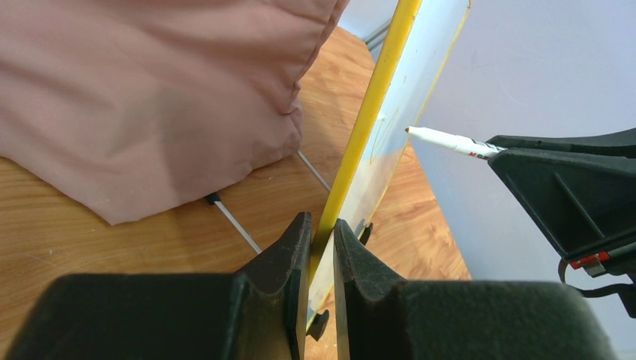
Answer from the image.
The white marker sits 10.5 centimetres from the gripper's fingertips.
